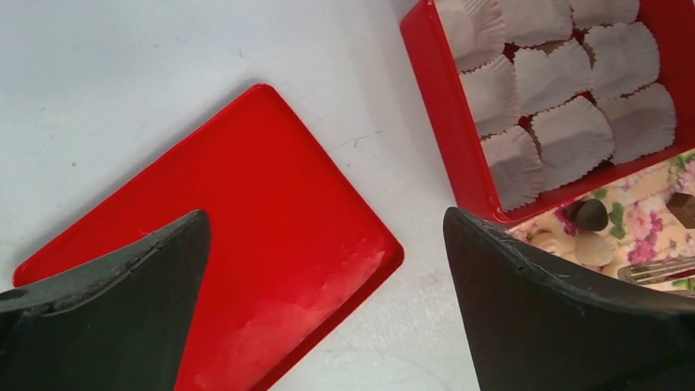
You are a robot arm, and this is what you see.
- tool tip to the chocolate at (685, 207): 17.3 in
- the red box at (668, 15) distance along gripper axis: 10.7 in
- left/right shift for the red box at (668, 15): right 12.8 in
